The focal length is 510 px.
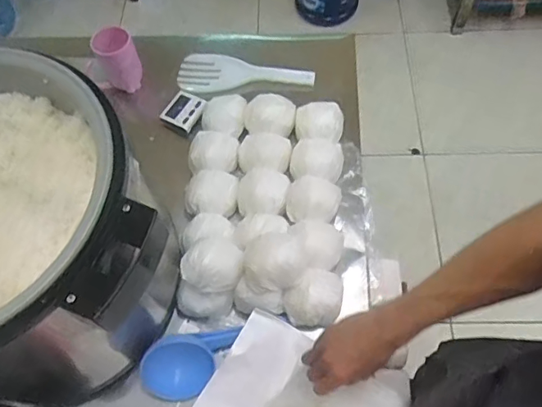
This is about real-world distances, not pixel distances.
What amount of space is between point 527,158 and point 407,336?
4.311 ft

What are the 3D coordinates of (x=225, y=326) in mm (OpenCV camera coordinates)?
(-66, 180, 745)

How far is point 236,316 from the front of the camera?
2.492 ft

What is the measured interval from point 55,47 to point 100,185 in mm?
537

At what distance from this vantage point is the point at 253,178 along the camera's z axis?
820 mm

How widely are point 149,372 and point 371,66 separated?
1.744 meters

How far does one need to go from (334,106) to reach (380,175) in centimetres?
93.7

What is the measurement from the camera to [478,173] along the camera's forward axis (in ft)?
5.582

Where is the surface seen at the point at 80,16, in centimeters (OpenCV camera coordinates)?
(-86.2, -84.9, 229.6)

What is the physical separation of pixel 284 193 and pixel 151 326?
11.24 inches

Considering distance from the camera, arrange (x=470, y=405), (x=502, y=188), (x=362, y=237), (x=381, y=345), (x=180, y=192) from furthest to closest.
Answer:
(x=502, y=188)
(x=180, y=192)
(x=362, y=237)
(x=381, y=345)
(x=470, y=405)

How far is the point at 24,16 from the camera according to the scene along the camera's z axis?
2.224 m

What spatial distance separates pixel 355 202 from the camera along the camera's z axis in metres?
0.816

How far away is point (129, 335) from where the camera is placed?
71.5cm

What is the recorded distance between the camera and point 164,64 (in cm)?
98.9

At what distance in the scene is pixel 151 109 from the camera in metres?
0.979

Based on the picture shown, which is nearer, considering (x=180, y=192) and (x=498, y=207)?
(x=180, y=192)

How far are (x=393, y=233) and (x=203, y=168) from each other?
103.0cm

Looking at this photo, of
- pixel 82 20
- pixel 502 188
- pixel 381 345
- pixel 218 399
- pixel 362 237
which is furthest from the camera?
pixel 82 20

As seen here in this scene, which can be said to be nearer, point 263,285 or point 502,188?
point 263,285

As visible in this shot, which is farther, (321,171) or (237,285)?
(321,171)

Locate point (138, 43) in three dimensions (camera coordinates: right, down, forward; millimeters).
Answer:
(-255, -306, 972)

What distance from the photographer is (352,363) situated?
0.576 metres
